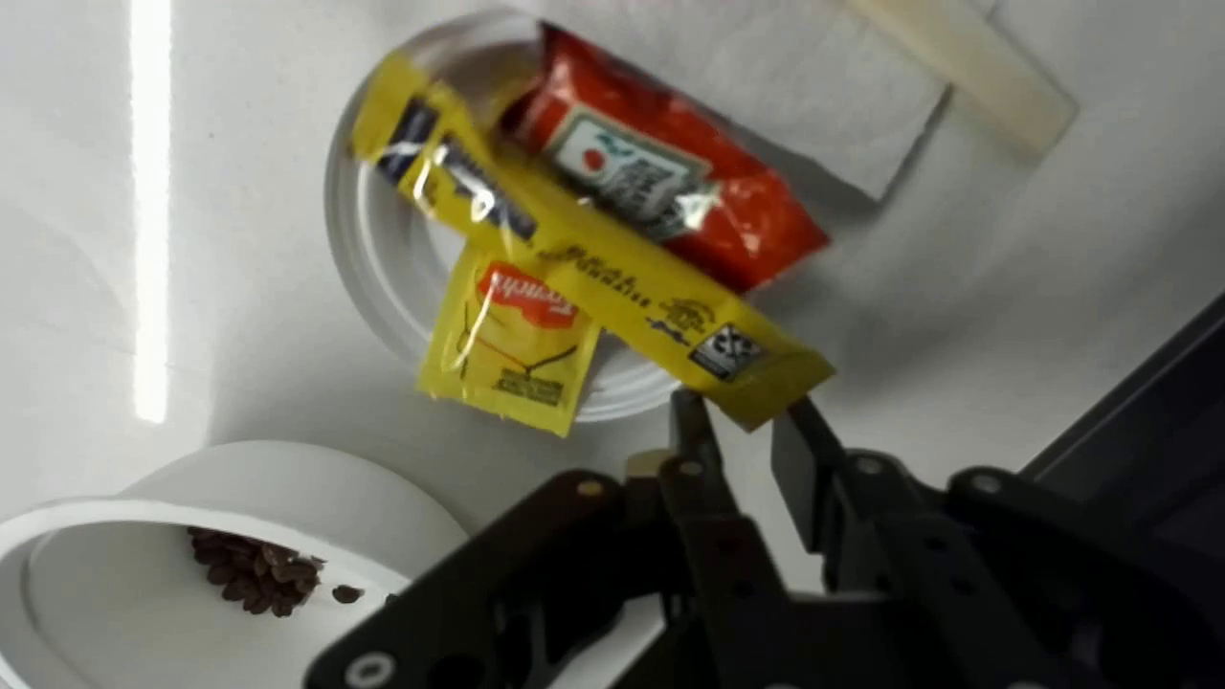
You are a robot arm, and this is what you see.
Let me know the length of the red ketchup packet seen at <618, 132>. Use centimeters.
5.9
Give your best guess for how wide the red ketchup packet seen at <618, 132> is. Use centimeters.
2.5
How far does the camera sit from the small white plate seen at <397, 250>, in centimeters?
17.0
